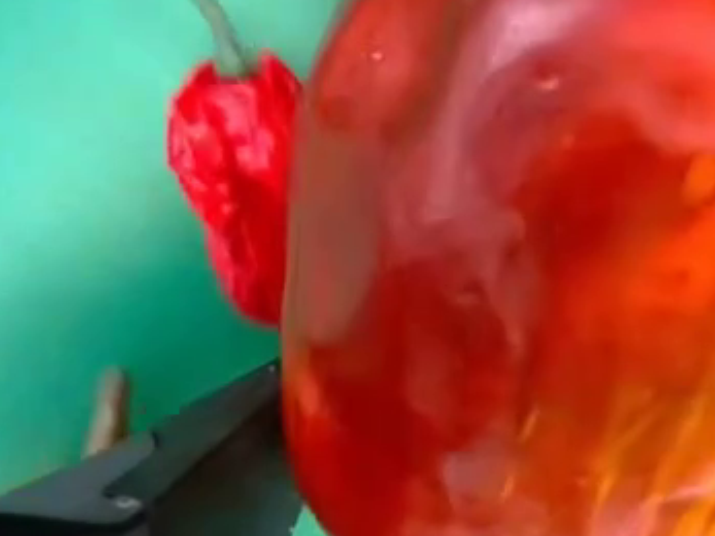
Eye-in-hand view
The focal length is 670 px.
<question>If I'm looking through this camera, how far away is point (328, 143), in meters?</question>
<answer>0.069 meters</answer>
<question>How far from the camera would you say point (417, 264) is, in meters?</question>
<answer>0.061 meters</answer>
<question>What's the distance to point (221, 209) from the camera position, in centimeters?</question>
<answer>10.5 centimeters</answer>
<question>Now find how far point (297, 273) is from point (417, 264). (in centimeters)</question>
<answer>1.9 centimeters</answer>
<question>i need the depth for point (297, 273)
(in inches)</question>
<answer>3.0 inches</answer>
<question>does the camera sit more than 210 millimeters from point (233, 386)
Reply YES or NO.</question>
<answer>NO</answer>
